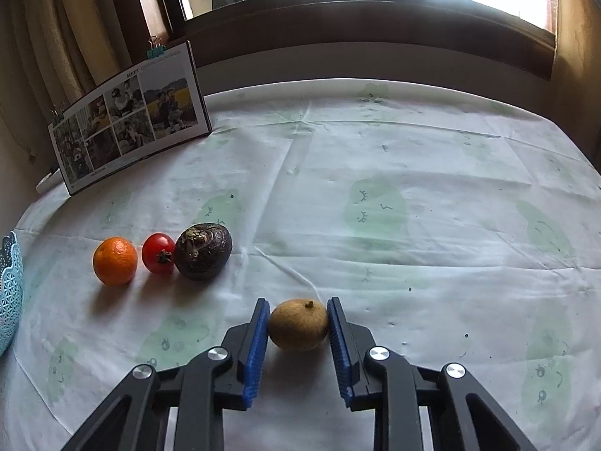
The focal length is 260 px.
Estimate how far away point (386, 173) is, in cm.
19.4
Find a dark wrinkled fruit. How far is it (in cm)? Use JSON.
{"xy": [203, 251], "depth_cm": 14.6}
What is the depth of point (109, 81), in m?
0.236
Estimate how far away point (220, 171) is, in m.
0.236
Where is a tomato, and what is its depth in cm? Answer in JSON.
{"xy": [159, 253], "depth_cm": 15.1}
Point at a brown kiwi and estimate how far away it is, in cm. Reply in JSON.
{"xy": [299, 326], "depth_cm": 10.5}
